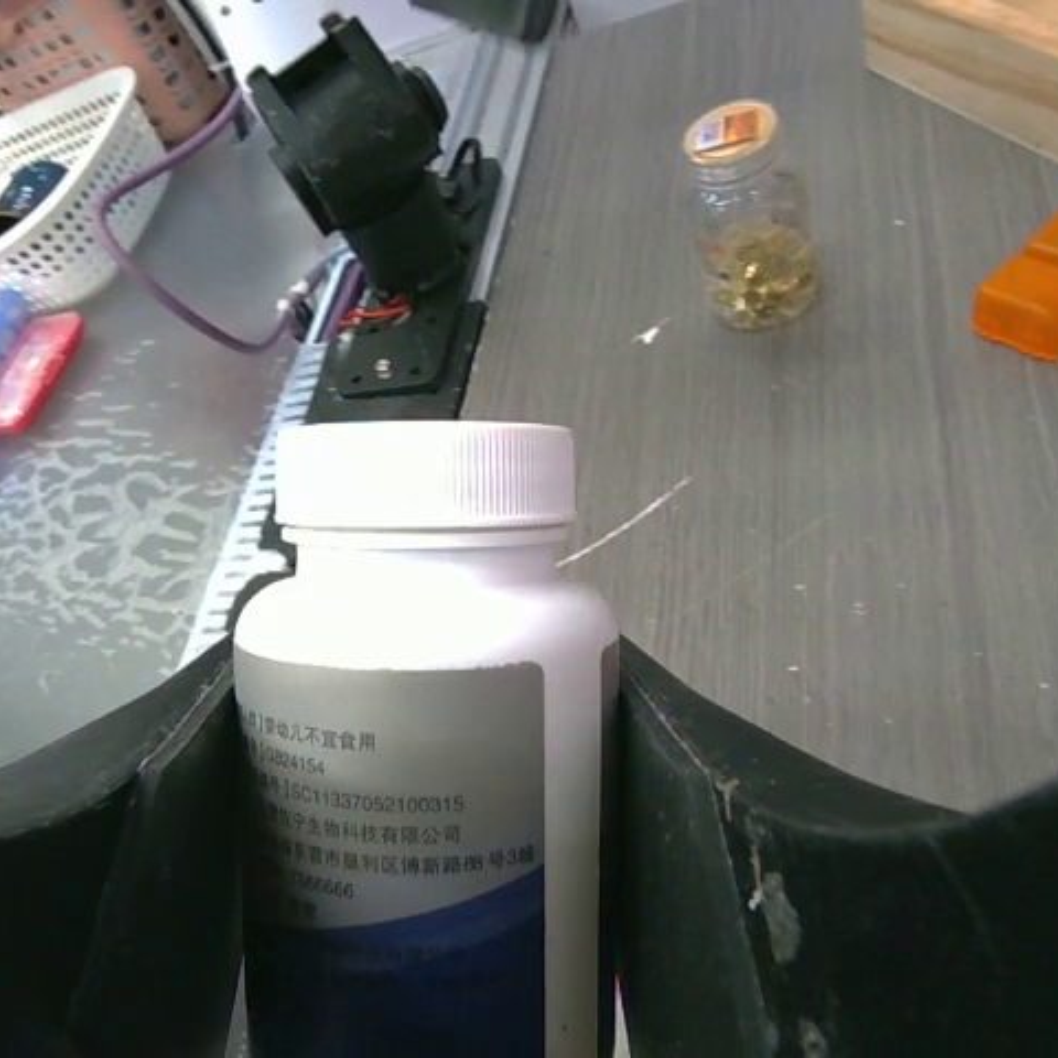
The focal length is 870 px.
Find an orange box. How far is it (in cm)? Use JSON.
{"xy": [1034, 307], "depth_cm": 33.5}
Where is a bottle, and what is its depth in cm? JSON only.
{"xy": [426, 677], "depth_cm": 9.1}
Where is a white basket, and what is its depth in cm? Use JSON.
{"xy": [65, 122], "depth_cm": 81.6}
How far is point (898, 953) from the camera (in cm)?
5.1
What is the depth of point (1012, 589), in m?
0.305
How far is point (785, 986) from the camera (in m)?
0.062
